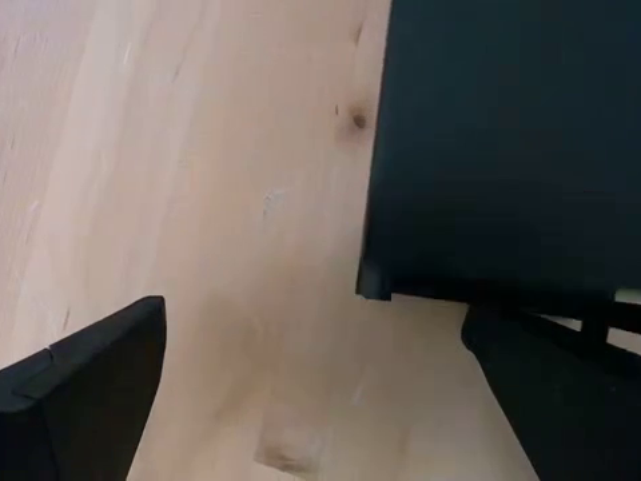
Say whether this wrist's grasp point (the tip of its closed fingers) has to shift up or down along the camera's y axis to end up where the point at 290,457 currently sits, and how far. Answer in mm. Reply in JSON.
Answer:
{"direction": "down", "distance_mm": 38}

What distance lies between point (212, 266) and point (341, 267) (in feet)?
0.122

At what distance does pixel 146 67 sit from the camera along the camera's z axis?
0.134m

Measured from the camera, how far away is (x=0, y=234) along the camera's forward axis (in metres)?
0.135

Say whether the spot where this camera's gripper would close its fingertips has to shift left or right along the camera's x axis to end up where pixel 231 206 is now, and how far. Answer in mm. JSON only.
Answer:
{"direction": "left", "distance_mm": 28}

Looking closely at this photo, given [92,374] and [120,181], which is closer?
[92,374]

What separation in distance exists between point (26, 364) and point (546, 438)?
0.307ft

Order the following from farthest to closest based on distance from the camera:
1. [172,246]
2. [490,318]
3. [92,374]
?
[172,246] > [490,318] > [92,374]

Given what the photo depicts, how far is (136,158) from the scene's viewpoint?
0.131 meters

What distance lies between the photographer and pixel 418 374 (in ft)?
0.374

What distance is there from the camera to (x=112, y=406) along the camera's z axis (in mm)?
74

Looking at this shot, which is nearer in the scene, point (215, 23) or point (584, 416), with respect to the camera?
point (584, 416)

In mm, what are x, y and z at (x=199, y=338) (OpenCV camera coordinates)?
(-35, 28, 122)

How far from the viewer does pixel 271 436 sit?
0.384 ft

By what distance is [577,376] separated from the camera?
7.7 centimetres

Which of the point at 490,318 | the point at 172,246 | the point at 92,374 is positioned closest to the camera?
the point at 92,374

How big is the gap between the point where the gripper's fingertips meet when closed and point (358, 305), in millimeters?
12

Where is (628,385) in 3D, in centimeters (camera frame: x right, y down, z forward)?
(4.6, 2.2, 6.8)

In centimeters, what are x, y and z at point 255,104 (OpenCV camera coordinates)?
(-1.9, -4.0, 12.8)

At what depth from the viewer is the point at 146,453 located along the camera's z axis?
12.1 cm

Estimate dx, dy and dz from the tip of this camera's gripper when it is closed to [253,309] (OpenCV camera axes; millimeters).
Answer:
(-21, -1, 12)

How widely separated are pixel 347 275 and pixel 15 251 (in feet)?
0.354

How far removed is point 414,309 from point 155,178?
3.35 inches

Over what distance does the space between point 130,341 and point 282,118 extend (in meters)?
0.076

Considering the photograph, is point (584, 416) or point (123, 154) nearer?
point (584, 416)

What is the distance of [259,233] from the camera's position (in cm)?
12.3

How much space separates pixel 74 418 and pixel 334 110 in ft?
0.323
